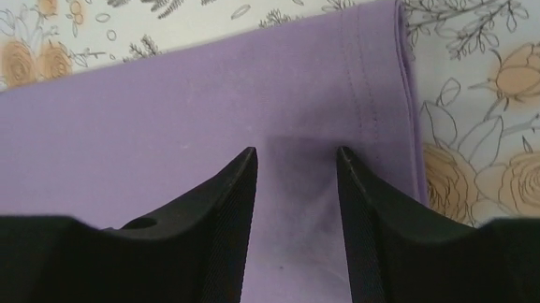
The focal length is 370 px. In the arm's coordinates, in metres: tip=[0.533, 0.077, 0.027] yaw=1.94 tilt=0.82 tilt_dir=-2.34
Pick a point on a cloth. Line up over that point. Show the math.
Cloth: pixel (107, 143)
Spot straight below the gripper: (310, 146)
Gap right in the image ≈ -0.135 m
Gap up in the image ≈ -0.013 m
Image right, in the arm's axes = (cos(yaw), sin(yaw)) = (cos(1.94), sin(1.94)) = (-0.361, 0.933)
Image up, in the arm's axes = (-sin(yaw), cos(yaw)) = (-0.933, -0.361)
Move = gap right × image right + gap up × image up = -0.135 × (-0.361, 0.933) + (-0.013) × (-0.933, -0.361) = (0.061, -0.121) m
Goal = tip + move = (0.533, 0.077) + (0.061, -0.121) = (0.594, -0.044) m
Length of the move = √(0.061² + (-0.121)²) = 0.136 m
Lined up before moving (within 0.02 m)? 0.136 ≥ 0.02, so no
